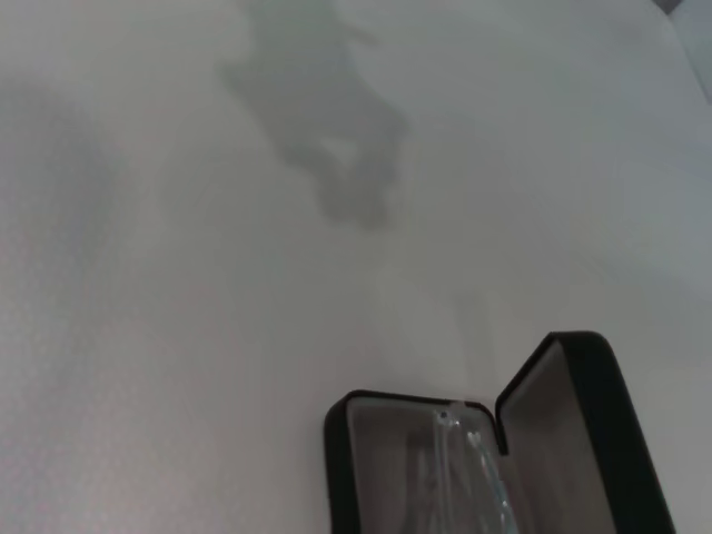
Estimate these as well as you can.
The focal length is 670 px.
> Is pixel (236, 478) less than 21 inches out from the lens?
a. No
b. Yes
b
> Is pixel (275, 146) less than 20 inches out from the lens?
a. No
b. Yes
b
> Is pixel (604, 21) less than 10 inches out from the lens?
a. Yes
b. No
b
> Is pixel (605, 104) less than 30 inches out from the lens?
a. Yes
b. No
a
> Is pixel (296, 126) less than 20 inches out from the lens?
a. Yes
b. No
a
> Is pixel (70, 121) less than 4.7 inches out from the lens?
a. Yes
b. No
b
